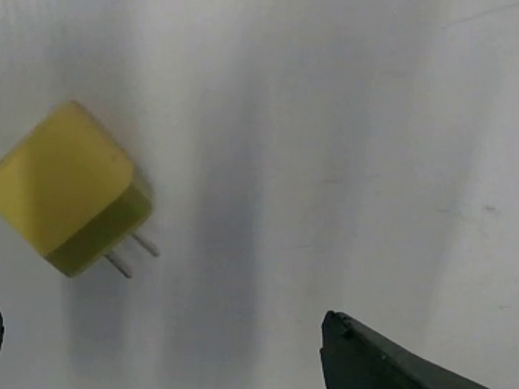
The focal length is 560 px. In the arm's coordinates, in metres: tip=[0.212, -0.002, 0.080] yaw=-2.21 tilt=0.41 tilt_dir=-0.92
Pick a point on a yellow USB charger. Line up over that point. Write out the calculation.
Yellow USB charger: pixel (67, 187)
Where the gripper would land: (146, 213)
Gap right in the image ≈ -0.026 m
Gap up in the image ≈ 0.021 m
Image right, in the arm's axes = (cos(yaw), sin(yaw)) = (cos(-2.21), sin(-2.21)) = (-0.597, -0.803)
Image up, in the arm's axes = (-sin(yaw), cos(yaw)) = (0.803, -0.597)
Move = gap right × image right + gap up × image up = -0.026 × (-0.597, -0.803) + 0.021 × (0.803, -0.597) = (0.032, 0.008) m
Goal = tip + move = (0.212, -0.002) + (0.032, 0.008) = (0.244, 0.006) m
Distance to move = √(0.032² + 0.008²) = 0.033 m
Lined up before moving (within 0.02 m)? 0.033 ≥ 0.02, so no
